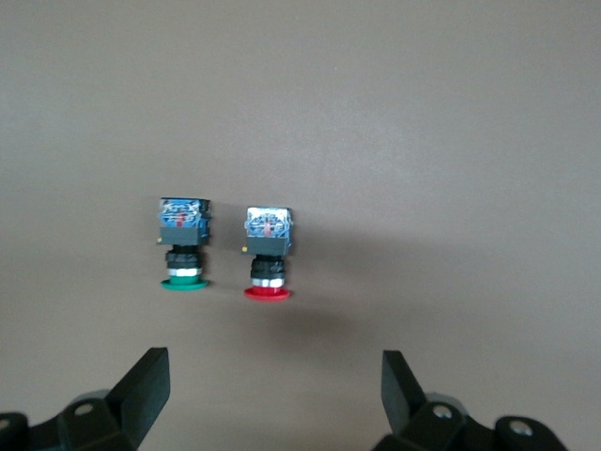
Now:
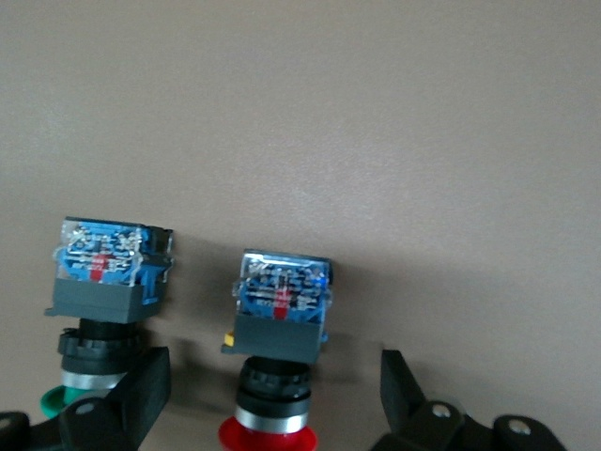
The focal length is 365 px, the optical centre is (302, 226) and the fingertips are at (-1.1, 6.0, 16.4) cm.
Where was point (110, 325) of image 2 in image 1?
[187, 247]
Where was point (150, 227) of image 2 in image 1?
[201, 199]
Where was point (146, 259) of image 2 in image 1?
[201, 215]
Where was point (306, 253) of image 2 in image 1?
[278, 205]
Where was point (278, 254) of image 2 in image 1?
[264, 207]
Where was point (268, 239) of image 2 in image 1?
[259, 201]
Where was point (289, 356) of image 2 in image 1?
[272, 253]
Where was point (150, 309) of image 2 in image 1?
[204, 240]
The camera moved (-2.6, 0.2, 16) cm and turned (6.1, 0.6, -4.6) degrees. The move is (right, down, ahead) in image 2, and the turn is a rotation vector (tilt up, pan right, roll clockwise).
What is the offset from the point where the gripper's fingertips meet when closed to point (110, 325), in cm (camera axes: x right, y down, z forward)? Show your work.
In image 1: (187, 247)
Lens distortion: small
With the camera's turn undone = (187, 247) rotated by (-6.1, -0.6, 4.6) degrees = (179, 277)
Parallax in x = 179 - 110 = 69 px
Pixels from centre = 179 - 302 = -123 px
Depth = (focal length * move right - pixels from centre * move ahead) / parallax = (365 * (-2.6) - (-123) * 16) / 69 = (-949 - (-1968)) / 69 = 1019 / 69 = 14.8 cm
Right of the camera = (x - centre x) * depth / focal length = (110 - 302) * 14.8 / 365 = -7.8 cm
Down from the camera = (y - centre y) * depth / focal length = (325 - 226) * 14.8 / 365 = 4.0 cm
From the fingertips = (right, down, depth) - fingertips = (-7.8, 4.0, 14.8) - (-1.1, 6.0, 16.4) = (-6.7, -2.0, -1.6) cm
Between the fingers? no
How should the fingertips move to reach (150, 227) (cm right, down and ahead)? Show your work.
In image 1: (201, 199)
Lens distortion: small
With the camera's turn undone = (201, 199) rotated by (-6.1, -0.6, 4.6) degrees = (198, 230)
Parallax in x = 198 - 150 = 48 px
Pixels from centre = 198 - 302 = -104 px
Depth = (focal length * move right - pixels from centre * move ahead) / parallax = (365 * (-2.6) - (-104) * 16) / 48 = (-949 - (-1664)) / 48 = 715 / 48 = 14.9 cm
Right of the camera = (x - centre x) * depth / focal length = (150 - 302) * 14.9 / 365 = -6.2 cm
Down from the camera = (y - centre y) * depth / focal length = (227 - 226) * 14.9 / 365 = 0.0 cm
From the fingertips = (right, down, depth) - fingertips = (-6.2, 0.0, 14.9) - (-1.1, 6.0, 16.4) = (-5.1, -6.0, -1.5) cm
Between the fingers? no
